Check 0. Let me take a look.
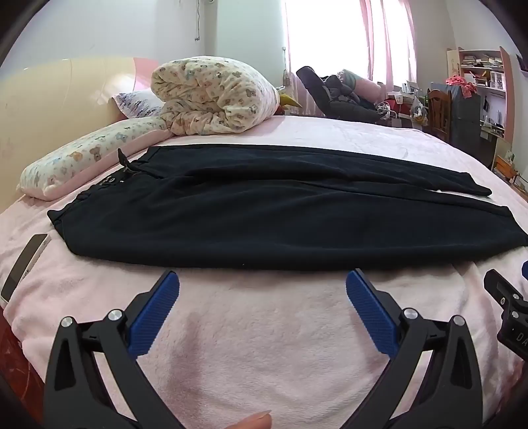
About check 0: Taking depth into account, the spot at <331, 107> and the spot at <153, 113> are 130.2 centimetres apart.
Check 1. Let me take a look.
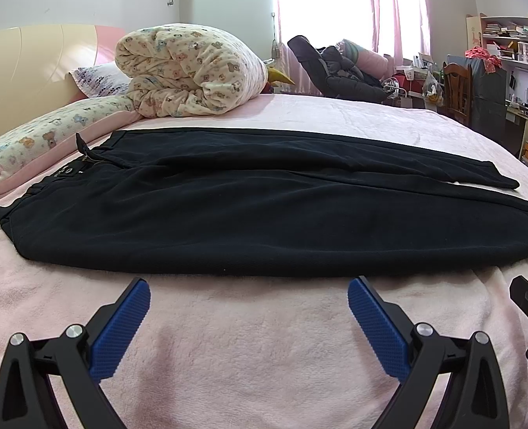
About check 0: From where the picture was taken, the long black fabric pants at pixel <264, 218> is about 21.0 centimetres away.
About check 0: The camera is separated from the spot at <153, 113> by 84.8 centimetres.
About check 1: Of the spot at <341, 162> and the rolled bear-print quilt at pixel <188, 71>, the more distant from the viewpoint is the rolled bear-print quilt at pixel <188, 71>.
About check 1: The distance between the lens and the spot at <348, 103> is 100.1 centimetres.
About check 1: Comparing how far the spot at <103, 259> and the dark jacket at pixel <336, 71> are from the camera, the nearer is the spot at <103, 259>.
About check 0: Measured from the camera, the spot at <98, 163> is 38.6 centimetres away.
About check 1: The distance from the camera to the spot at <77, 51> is 66.8 centimetres.
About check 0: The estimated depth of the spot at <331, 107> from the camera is 140.8 centimetres.
